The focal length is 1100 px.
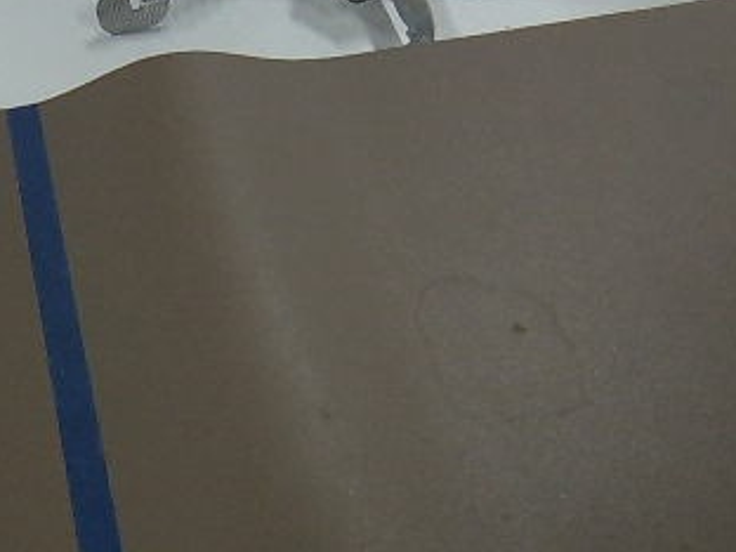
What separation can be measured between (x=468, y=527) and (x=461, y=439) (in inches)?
0.96

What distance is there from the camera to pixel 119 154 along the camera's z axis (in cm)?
33.1

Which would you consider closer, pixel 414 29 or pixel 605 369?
pixel 605 369

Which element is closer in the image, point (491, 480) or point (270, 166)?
point (491, 480)

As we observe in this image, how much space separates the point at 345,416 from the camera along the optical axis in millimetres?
284

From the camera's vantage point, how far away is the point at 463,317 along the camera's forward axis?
1.012ft

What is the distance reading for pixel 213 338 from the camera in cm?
29.4

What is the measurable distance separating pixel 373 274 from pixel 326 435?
0.180 feet

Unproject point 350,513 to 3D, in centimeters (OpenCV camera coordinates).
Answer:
(-0.4, 5.8, 26.6)

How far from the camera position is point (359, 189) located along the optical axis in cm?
33.4

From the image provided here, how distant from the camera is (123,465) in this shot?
0.267 metres

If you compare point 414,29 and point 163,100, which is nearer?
point 163,100

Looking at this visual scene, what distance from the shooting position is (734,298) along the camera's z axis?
0.322m

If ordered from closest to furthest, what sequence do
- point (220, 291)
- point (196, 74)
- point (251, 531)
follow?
point (251, 531), point (220, 291), point (196, 74)

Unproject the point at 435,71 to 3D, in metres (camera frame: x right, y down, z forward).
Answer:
(0.021, -0.066, 0.370)

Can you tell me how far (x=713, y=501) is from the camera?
0.280m

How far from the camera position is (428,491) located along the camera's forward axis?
273mm

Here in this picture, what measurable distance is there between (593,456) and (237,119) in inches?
5.82

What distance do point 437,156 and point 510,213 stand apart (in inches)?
1.18

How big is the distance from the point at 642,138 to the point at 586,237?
0.155 feet

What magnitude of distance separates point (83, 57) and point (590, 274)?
0.985ft

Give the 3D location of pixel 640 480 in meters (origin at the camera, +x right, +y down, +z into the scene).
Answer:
(0.067, 0.051, 0.282)

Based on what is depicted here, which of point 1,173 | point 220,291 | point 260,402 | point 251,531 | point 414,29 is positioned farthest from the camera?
point 414,29
